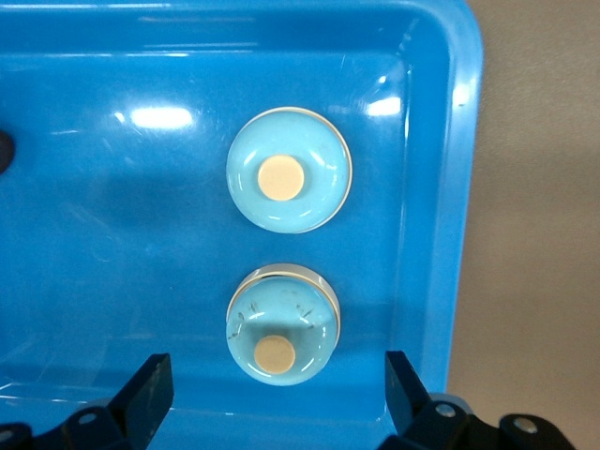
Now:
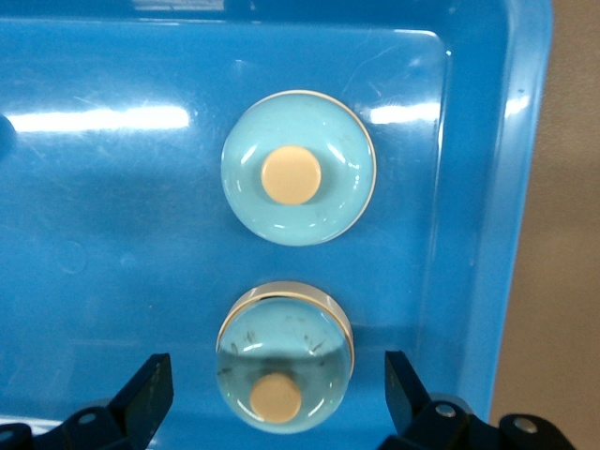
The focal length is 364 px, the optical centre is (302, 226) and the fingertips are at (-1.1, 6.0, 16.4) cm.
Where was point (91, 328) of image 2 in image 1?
[122, 308]
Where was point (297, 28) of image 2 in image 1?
[286, 55]
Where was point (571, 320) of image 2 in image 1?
[520, 289]
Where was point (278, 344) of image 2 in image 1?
[276, 312]
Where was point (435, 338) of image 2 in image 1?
[406, 309]
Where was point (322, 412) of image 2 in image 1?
[312, 368]
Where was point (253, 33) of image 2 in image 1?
[250, 60]
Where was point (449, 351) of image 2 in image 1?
[417, 318]
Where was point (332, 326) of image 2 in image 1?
[320, 299]
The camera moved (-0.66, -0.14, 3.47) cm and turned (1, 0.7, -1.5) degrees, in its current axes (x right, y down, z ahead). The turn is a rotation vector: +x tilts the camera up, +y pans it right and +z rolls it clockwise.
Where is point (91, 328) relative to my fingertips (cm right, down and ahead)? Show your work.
In image 1: (122, 308)
Lens distortion: small
Without the rotation = (122, 308) rotated by (-1, -0.7, 1.5) degrees = (114, 310)
Shift in x = 114 - 91 = 23 px
Pixels from centre = 114 - 302 = -188 px
Depth = (focal length * move right - pixels from centre * move ahead) / shift = (364 * (-0.66) - (-188) * 3.47) / 23 = (-240.24 - (-652.36)) / 23 = 412.12 / 23 = 17.9 cm
Right of the camera = (x - centre x) * depth / focal length = (91 - 302) * 17.9 / 364 = -10.4 cm
Down from the camera = (y - centre y) * depth / focal length = (328 - 226) * 17.9 / 364 = 5.0 cm
From the fingertips = (right, down, depth) - fingertips = (-10.4, 5.0, 17.9) - (-1.1, 6.0, 16.4) = (-9.3, -1.0, 1.5) cm
Between the fingers? no
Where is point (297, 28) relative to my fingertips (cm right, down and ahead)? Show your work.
In image 1: (286, 55)
Lens distortion: small
Without the rotation = (286, 55) rotated by (-1, -0.7, 1.5) degrees = (286, 62)
Shift in y = 62 - 28 = 34 px
Pixels from centre = 62 - 226 = -164 px
Depth = (focal length * move down - pixels from centre * move ahead) / shift = (364 * (-0.14) - (-164) * 3.47) / 34 = (-50.96 - (-569.08)) / 34 = 518.12 / 34 = 15.2 cm
Right of the camera = (x - centre x) * depth / focal length = (297 - 302) * 15.2 / 364 = -0.2 cm
Down from the camera = (y - centre y) * depth / focal length = (28 - 226) * 15.2 / 364 = -8.3 cm
From the fingertips = (right, down, depth) - fingertips = (-0.2, -8.3, 15.2) - (-1.1, 6.0, 16.4) = (0.9, -14.3, -1.2) cm
Between the fingers? no
